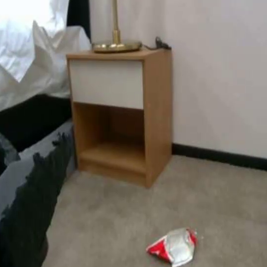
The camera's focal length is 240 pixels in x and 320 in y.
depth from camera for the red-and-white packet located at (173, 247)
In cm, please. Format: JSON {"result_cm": 75.3}
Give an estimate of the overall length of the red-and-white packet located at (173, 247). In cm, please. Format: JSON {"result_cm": 13.3}
